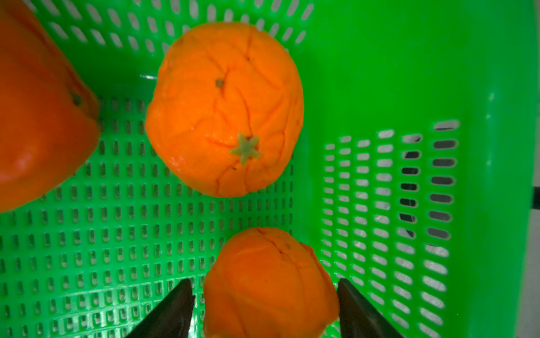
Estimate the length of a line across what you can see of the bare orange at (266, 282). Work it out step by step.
Actual size ≈ 6.1 cm
Opposite edges: (204, 282), (332, 282)
Size in the image = 332 - 204 = 128 px
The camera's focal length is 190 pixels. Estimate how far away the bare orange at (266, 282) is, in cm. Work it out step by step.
Depth = focal length × actual size / size in the image = 190 × 6.1 / 128 = 9.1 cm
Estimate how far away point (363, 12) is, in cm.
7.6
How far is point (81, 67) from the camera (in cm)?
9.5
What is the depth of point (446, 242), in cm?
8.0
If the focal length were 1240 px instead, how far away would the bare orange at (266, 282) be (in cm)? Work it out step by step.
Depth = focal length × actual size / size in the image = 1240 × 6.1 / 128 = 59.1 cm
